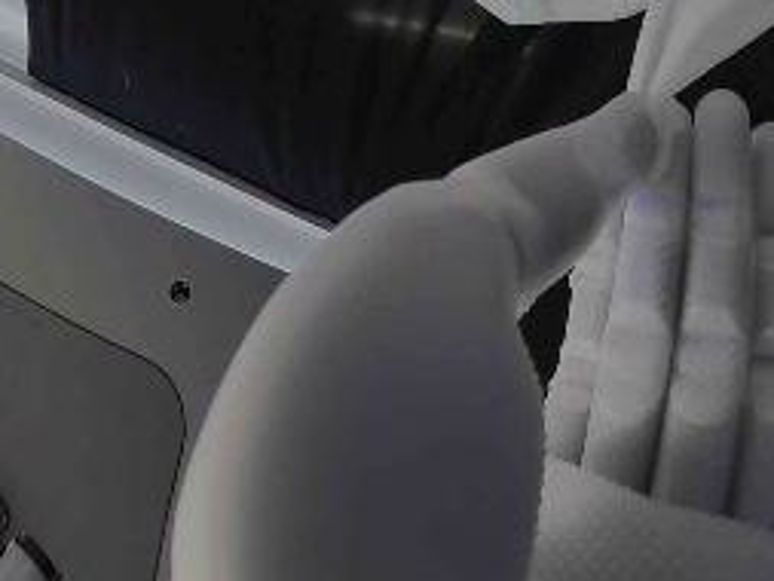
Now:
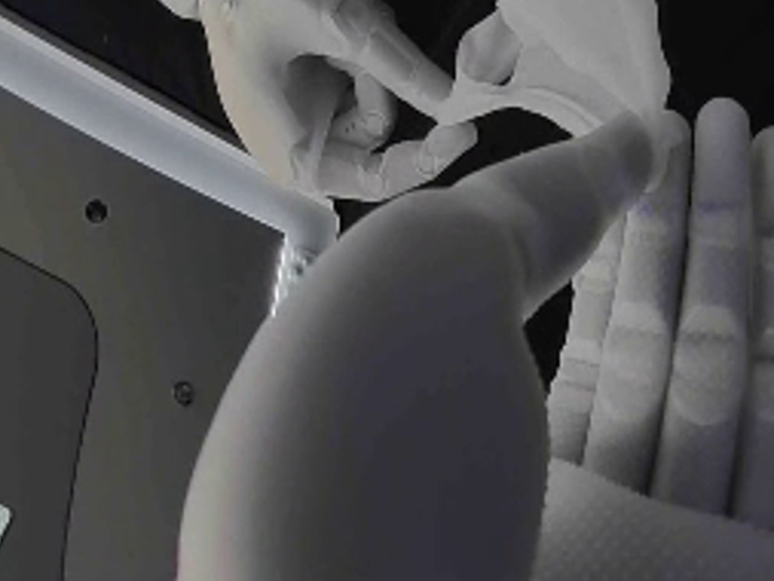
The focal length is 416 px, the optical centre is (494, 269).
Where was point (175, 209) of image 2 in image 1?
[256, 287]
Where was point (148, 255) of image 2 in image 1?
[230, 333]
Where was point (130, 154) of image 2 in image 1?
[208, 235]
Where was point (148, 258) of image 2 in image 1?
[230, 336]
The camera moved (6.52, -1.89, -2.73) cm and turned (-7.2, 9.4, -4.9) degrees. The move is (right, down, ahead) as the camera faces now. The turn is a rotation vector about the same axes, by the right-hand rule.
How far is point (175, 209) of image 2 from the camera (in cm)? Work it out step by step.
Same point in image 1: (256, 287)
Lens distortion: too large to triangulate
Estimated depth ≈ 115.6 cm
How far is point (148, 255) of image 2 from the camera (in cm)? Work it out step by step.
Same point in image 1: (230, 333)
Lens distortion: too large to triangulate
Estimated depth ≈ 104.0 cm
